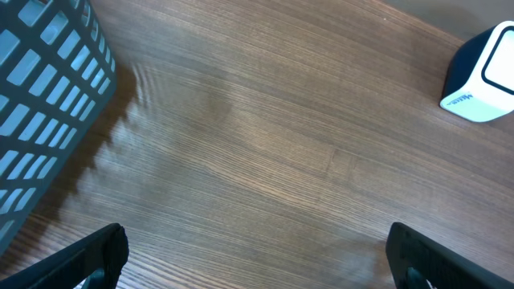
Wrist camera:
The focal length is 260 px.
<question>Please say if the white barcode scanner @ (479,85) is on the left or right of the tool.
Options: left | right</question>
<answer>right</answer>
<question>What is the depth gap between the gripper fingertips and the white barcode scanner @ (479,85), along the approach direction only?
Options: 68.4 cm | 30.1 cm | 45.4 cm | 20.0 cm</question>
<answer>30.1 cm</answer>
